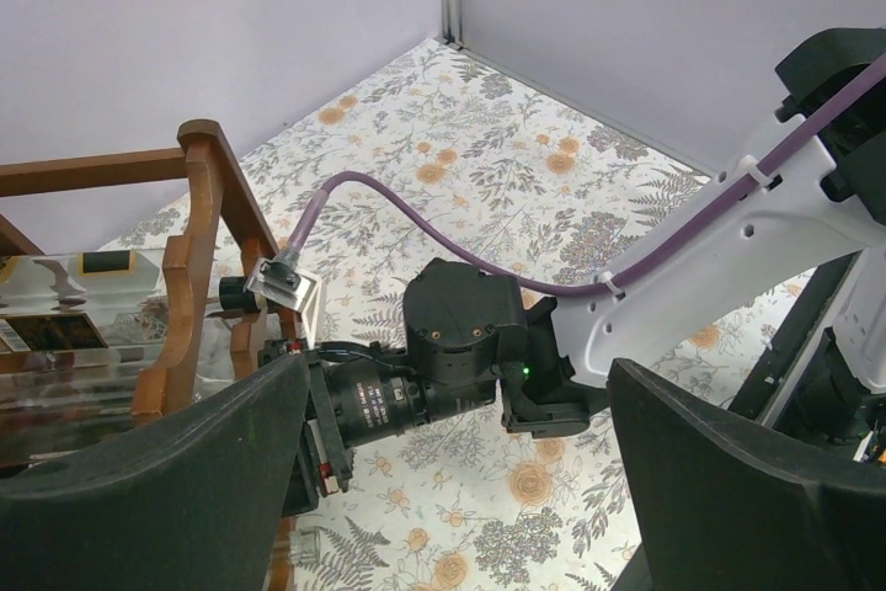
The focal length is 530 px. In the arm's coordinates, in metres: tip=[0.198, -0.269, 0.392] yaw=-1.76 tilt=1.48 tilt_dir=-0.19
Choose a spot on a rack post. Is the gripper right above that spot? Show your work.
Rack post: at (208, 234)
Going straight down, the gripper lands at: (464, 571)
Gap right in the picture ~ -0.181 m
Gap up in the picture ~ 0.179 m
Picture right, in the arm's axes = (cos(yaw), sin(yaw)) = (cos(-1.76), sin(-1.76)) = (-0.188, -0.982)
Picture up, in the arm's axes = (-sin(yaw), cos(yaw)) = (0.982, -0.188)
Move = gap right * picture right + gap up * picture up = -0.181 * (-0.188, -0.982) + 0.179 * (0.982, -0.188) = (0.210, 0.144) m
Target = tip + move = (0.198, -0.269) + (0.210, 0.144) = (0.408, -0.125) m
Length of the move = sqrt(0.210**2 + 0.144**2) = 0.255 m
Lined up (within 0.02 m)? 0.255 >= 0.02, so no
